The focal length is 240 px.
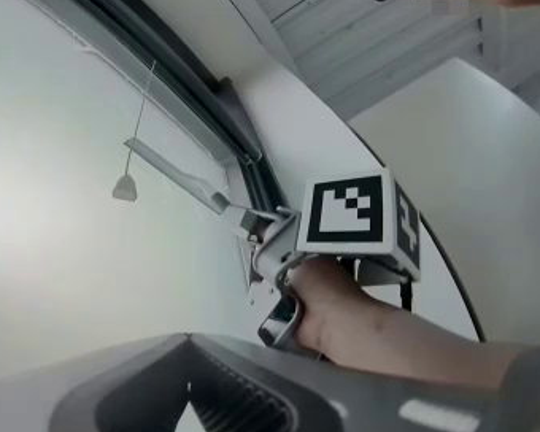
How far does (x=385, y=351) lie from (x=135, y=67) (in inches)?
22.13

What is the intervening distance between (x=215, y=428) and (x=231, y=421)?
0.057 feet

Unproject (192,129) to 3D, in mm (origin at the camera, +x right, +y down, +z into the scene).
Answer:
(-175, -211, 537)

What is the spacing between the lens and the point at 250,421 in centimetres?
6.8

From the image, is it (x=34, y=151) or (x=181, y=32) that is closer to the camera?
(x=34, y=151)

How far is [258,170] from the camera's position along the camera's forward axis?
0.64 m

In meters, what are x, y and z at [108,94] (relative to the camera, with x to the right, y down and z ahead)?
(-0.255, -0.212, 0.316)

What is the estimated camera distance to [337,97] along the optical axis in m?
1.72

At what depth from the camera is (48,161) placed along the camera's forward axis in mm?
168

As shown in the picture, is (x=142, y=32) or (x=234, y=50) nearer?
(x=142, y=32)

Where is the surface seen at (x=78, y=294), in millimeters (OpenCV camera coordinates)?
(-153, 66, 149)

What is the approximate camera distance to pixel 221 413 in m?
0.08

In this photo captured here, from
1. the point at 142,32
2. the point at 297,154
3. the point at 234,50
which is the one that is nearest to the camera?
the point at 142,32

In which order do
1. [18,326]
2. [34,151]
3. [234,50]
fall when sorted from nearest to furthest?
[18,326] < [34,151] < [234,50]

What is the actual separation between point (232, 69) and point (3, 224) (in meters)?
1.23

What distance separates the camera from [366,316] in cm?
16.9

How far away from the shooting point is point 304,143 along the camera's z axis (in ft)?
2.28

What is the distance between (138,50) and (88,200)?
0.33 metres

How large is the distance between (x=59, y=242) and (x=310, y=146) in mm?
640

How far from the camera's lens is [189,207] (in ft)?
1.29

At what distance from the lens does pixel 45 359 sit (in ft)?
0.33

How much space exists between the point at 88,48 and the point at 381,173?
0.51 meters

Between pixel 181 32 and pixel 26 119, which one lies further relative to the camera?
pixel 181 32
